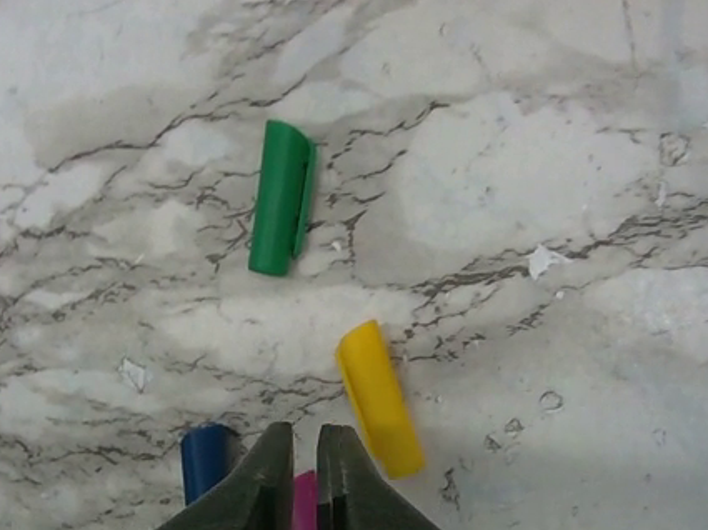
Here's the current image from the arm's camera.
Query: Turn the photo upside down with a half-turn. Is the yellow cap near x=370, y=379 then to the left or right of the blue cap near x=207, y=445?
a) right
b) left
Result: b
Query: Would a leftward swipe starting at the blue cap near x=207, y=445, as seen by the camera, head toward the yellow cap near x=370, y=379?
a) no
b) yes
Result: a
